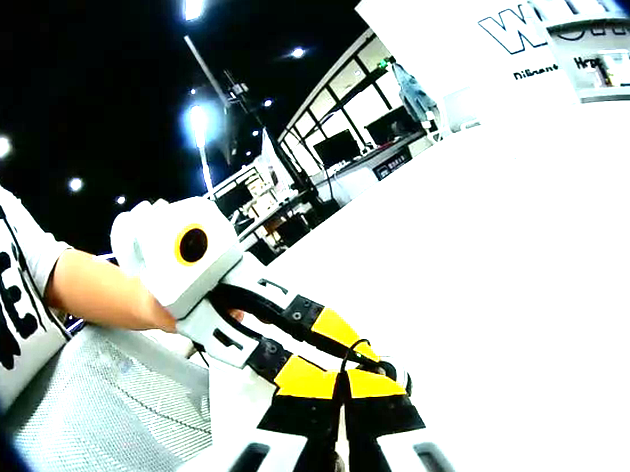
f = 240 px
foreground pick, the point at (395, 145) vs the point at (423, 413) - the point at (423, 413)
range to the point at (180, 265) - 0.4 feet
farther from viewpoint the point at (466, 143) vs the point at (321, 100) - the point at (321, 100)
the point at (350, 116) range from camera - 12.3 feet
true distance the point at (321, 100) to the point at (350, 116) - 2.4 feet
